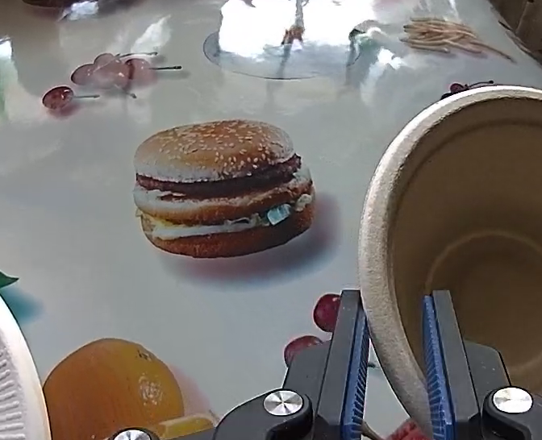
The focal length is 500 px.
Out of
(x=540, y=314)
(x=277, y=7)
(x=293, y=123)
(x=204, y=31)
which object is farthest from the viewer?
(x=277, y=7)

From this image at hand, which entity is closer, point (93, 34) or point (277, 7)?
point (93, 34)

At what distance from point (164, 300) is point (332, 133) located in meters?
0.142

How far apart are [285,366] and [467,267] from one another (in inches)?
3.70

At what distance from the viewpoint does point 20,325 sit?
0.202 m

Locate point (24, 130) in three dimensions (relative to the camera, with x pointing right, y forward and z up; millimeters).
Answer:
(-142, 253, 46)

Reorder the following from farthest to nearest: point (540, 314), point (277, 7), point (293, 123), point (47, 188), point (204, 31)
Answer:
point (277, 7)
point (204, 31)
point (293, 123)
point (47, 188)
point (540, 314)

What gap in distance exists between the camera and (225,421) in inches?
3.17

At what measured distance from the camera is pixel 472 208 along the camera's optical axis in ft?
0.532

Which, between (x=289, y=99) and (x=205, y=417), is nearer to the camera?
(x=205, y=417)

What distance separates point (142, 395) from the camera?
19.8 centimetres

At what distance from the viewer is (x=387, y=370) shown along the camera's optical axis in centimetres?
11.0

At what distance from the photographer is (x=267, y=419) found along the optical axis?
0.080m

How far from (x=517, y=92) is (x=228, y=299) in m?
0.152

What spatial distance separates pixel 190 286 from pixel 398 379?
0.449 feet

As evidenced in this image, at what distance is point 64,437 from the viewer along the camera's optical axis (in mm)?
182

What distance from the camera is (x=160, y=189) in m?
0.250

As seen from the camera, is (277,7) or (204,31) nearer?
(204,31)

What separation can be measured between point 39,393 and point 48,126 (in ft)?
0.484

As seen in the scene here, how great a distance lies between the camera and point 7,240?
0.220 m

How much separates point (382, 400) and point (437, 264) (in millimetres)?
85

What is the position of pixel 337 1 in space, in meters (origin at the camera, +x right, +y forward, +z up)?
(0.047, 0.364, 0.174)

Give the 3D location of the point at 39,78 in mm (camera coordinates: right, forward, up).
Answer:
(-146, 273, 81)
